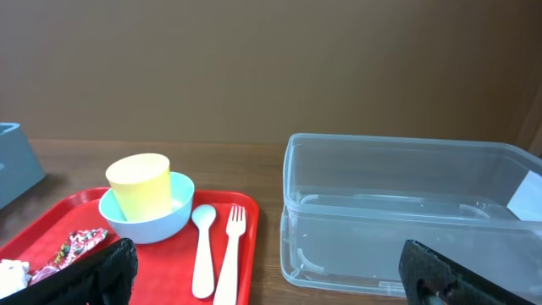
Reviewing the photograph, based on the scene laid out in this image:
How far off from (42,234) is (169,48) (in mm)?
381

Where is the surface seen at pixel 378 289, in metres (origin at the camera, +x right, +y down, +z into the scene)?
(0.114, 0.143, 0.284)

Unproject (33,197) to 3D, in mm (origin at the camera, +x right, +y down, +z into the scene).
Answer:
(-381, 75, 440)

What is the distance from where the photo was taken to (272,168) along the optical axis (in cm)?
53.3

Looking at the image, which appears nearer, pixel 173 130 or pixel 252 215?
pixel 252 215

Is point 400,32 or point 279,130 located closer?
point 400,32

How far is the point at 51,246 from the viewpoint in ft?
1.121

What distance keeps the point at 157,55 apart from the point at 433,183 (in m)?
0.552

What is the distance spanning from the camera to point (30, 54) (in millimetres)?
574

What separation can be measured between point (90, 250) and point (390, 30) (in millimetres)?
587

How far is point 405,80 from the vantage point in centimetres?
54.2

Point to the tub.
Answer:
(406, 211)

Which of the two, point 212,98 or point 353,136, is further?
point 212,98

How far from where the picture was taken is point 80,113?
62.9 cm

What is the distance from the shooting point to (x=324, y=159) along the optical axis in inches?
16.25

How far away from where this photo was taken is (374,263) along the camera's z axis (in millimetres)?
282

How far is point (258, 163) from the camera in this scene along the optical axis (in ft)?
1.797

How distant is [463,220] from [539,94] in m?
0.483
